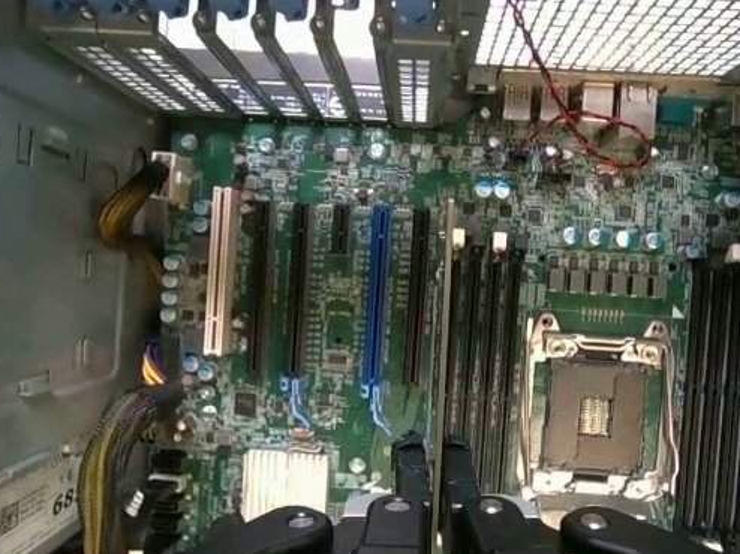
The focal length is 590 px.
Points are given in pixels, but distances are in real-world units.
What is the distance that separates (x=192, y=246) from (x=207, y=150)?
0.051 metres

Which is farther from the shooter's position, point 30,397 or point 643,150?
point 643,150

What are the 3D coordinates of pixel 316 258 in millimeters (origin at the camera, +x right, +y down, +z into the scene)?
(-28, -10, 311)

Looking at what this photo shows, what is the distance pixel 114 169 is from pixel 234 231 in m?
0.063

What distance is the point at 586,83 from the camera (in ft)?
0.892

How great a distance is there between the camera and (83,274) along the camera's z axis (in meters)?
0.257

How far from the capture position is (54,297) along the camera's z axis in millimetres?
237

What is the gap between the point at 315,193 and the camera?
0.312 m

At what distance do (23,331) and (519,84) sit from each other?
239mm

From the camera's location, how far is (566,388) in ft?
0.976

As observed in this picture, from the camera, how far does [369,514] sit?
0.356 ft

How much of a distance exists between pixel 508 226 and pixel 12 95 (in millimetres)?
218

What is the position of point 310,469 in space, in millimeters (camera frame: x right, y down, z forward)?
(-30, 99, 300)

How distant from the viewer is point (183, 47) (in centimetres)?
22.2

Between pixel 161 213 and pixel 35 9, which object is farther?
pixel 161 213

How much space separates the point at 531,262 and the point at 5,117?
0.234m

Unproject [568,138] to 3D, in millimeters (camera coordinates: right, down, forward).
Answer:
(102, -71, 301)

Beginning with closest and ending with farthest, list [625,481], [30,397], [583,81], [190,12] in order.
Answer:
[190,12] → [30,397] → [583,81] → [625,481]

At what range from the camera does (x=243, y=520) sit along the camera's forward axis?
27.2cm

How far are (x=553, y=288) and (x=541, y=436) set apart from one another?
3.00 inches

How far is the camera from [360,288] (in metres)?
0.309

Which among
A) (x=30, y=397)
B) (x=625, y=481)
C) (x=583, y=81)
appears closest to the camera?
(x=30, y=397)

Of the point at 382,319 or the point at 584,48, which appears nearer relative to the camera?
the point at 584,48
